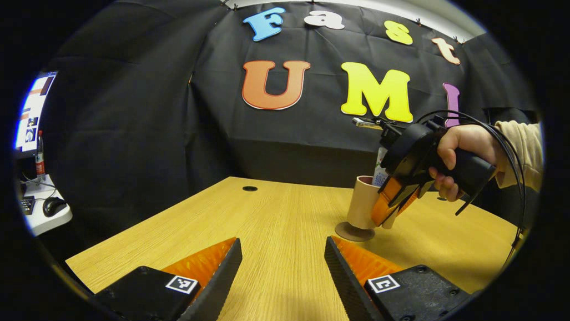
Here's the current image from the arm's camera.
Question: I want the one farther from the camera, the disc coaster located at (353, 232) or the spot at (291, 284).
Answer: The disc coaster located at (353, 232)

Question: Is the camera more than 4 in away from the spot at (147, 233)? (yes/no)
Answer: Yes

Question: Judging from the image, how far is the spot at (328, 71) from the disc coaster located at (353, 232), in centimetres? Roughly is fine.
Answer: Approximately 71 cm

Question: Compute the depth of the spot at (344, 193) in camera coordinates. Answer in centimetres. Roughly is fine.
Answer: Approximately 60 cm

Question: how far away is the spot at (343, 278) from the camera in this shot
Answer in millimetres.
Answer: Approximately 83 mm

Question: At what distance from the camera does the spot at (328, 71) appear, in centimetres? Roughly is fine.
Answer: Approximately 67 cm

